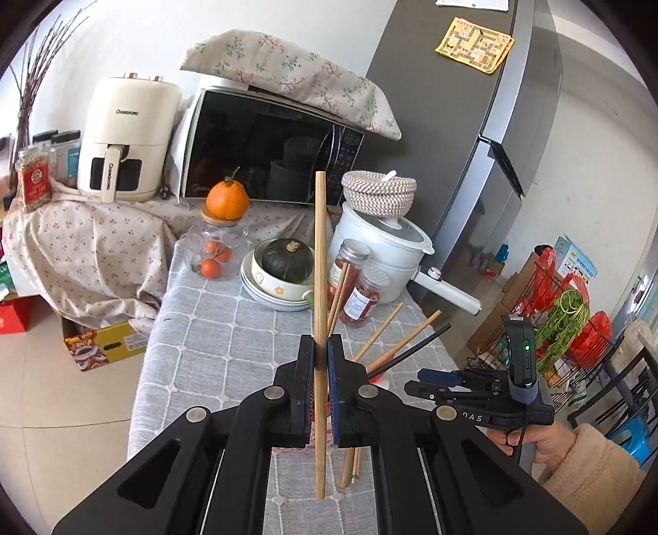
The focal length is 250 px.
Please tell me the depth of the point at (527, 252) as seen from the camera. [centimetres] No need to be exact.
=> 214 cm
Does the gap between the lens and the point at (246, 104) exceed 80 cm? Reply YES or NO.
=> NO
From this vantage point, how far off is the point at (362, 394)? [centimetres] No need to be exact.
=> 8 cm
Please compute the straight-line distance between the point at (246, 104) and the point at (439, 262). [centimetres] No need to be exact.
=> 67 cm
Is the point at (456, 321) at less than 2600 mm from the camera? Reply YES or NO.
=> YES
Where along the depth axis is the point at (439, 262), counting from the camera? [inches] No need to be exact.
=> 28 in
